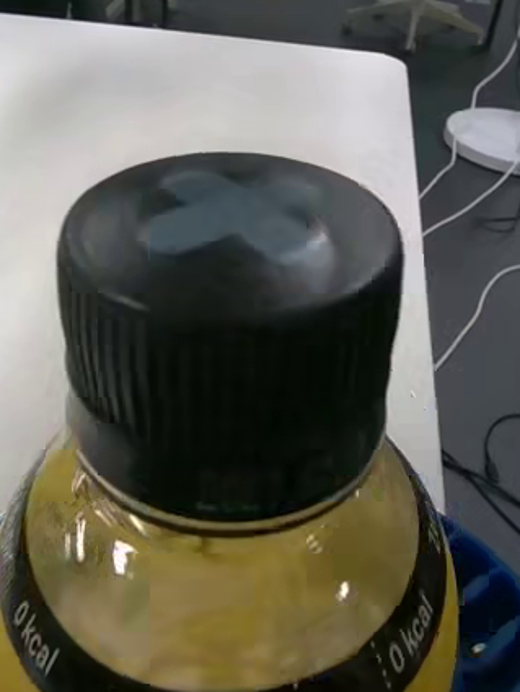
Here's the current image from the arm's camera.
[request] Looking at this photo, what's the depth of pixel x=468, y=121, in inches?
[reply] Somewhere near 90.1 inches.
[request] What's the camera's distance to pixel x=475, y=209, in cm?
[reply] Its depth is about 194.5 centimeters.
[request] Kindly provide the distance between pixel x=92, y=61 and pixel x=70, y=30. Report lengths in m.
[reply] Approximately 0.110 meters.
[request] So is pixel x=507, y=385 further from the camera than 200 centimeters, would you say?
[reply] no
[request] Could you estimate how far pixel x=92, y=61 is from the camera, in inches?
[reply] Its depth is about 25.4 inches.
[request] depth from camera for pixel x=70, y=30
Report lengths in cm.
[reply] It's roughly 71.5 centimeters from the lens.
